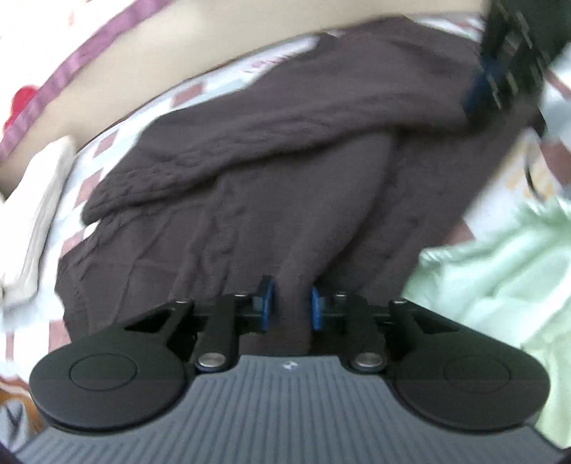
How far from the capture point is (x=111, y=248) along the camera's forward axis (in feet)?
0.787

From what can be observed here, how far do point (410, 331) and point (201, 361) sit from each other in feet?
0.199

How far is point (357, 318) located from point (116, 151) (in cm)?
47.1

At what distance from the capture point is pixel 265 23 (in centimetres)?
38.6

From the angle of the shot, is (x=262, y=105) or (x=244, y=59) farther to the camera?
(x=244, y=59)

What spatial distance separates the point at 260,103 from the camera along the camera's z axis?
24.7cm

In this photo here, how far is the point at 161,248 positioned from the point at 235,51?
409 mm

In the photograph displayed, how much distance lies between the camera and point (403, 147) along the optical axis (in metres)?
0.194

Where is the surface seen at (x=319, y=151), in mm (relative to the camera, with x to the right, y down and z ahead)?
(24, -60, 206)

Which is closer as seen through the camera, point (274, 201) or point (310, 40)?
point (274, 201)

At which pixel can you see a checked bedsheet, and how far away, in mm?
[186,95], 418 mm

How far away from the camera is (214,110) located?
269mm

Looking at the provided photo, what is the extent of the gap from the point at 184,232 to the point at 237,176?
0.067 meters

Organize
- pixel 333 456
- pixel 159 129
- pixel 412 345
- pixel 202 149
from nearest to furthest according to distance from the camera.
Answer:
pixel 333 456, pixel 412 345, pixel 202 149, pixel 159 129

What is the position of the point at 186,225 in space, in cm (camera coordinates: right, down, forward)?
(-9.1, -0.3, 22.5)

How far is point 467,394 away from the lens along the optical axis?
43mm

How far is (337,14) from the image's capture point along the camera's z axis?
0.387m

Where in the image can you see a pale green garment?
(499,257)

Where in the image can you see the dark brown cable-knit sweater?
(286, 171)

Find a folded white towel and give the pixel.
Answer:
[39,214]

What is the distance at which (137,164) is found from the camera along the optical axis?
270 mm
